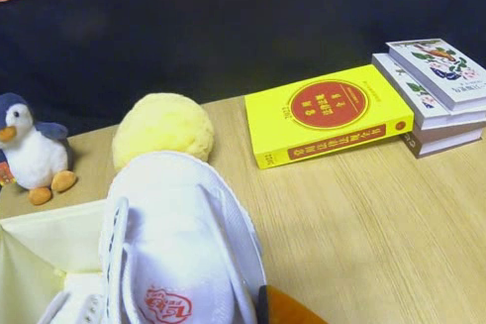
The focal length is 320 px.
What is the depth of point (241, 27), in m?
0.635
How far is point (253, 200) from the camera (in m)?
0.472
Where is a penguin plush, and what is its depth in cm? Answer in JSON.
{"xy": [31, 142], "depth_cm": 47.1}
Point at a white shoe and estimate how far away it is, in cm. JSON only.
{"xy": [181, 251], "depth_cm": 13.4}
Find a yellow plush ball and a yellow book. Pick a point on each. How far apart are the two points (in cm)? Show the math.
Yellow plush ball: at (163, 125), depth ≈ 44.5 cm
Yellow book: at (331, 112), depth ≈ 51.7 cm
Offset in the image plane ≈ 25.6 cm
Depth offset = 51.7 − 44.5 = 7.2 cm
Straight-line distance = √(offset in the image plane² + depth offset²) = √(25.6² + 7.2²) = 26.6 cm
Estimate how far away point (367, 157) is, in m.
0.512
